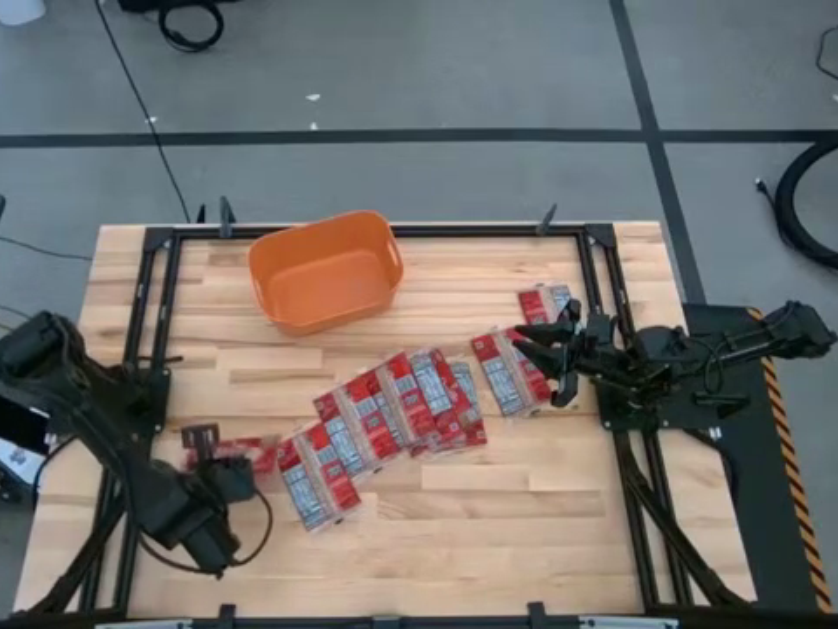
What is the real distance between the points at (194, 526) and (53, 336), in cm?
29.1
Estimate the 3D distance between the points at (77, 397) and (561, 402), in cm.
63.8
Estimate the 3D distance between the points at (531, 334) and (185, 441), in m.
0.557
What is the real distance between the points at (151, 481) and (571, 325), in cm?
63.5
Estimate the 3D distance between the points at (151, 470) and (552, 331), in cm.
60.3
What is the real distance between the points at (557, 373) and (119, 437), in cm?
60.5
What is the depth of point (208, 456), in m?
0.842
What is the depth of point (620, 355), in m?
0.840
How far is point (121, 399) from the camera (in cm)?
88.3
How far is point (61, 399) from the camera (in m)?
0.624
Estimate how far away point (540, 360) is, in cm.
85.7
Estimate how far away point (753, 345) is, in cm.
84.0
